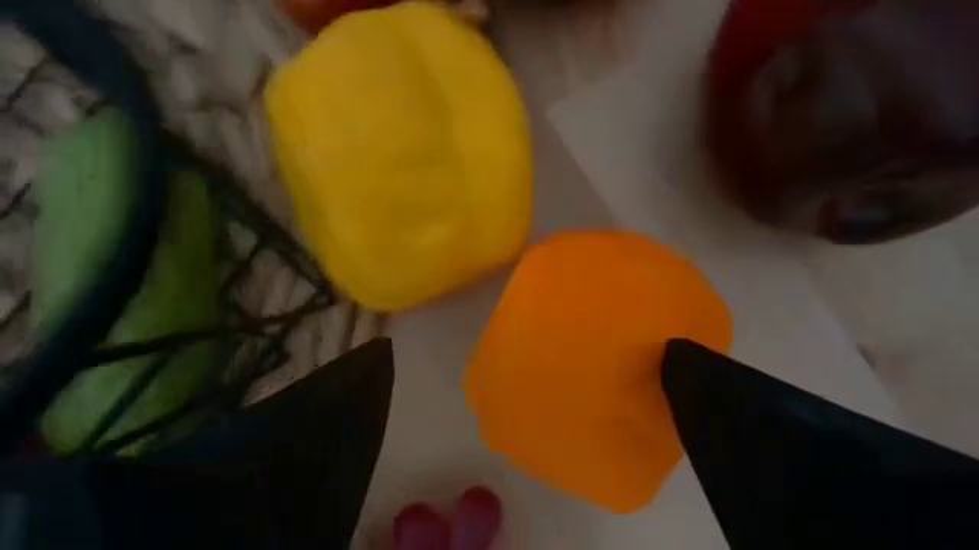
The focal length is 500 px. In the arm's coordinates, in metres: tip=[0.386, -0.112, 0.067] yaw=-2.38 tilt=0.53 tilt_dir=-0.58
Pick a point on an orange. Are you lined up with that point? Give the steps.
Orange: pixel (595, 367)
Spot straight below the gripper: (540, 365)
Error right in the image ≈ 0.013 m
Error up in the image ≈ -0.001 m
Image right, in the arm's axes = (cos(yaw), sin(yaw)) = (cos(-2.38), sin(-2.38)) = (-0.724, -0.690)
Image up, in the arm's axes = (-sin(yaw), cos(yaw)) = (0.690, -0.724)
Move = error right × image right + error up × image up = 0.013 × (-0.724, -0.690) + (-0.001) × (0.690, -0.724) = (-0.010, -0.008) m
Target = tip + move = (0.386, -0.112) + (-0.010, -0.008) = (0.376, -0.120) m
Length of the move = √((-0.010)² + (-0.008)²) = 0.013 m
Lined up (within 0.02 m)? 0.013 < 0.02, so yes
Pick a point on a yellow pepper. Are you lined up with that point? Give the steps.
Yellow pepper: pixel (407, 145)
Spot straight below the gripper: (540, 365)
Error right in the image ≈ -0.030 m
Error up in the image ≈ 0.052 m
Image right, in the arm's axes = (cos(yaw), sin(yaw)) = (cos(-2.38), sin(-2.38)) = (-0.724, -0.690)
Image up, in the arm's axes = (-sin(yaw), cos(yaw)) = (0.690, -0.724)
Move = error right × image right + error up × image up = -0.030 × (-0.724, -0.690) + 0.052 × (0.690, -0.724) = (0.058, -0.017) m
Target = tip + move = (0.386, -0.112) + (0.058, -0.017) = (0.444, -0.129) m
Length of the move = √(0.058² + (-0.017)²) = 0.060 m
Lined up (within 0.02 m)? 0.060 ≥ 0.02, so no
